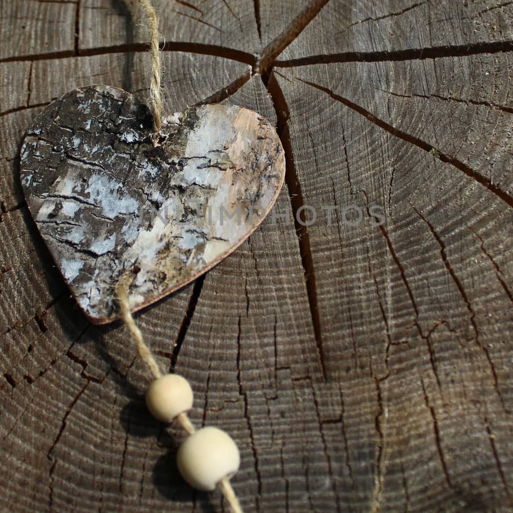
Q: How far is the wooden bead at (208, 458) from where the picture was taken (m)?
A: about 0.206 m
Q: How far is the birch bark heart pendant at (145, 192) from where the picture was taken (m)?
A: about 0.239 m
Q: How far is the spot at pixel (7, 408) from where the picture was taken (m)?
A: about 0.223 m
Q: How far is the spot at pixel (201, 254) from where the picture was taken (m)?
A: about 0.232 m
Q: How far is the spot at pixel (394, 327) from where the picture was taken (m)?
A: about 0.226 m
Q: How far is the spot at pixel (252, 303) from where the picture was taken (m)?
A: about 0.232 m
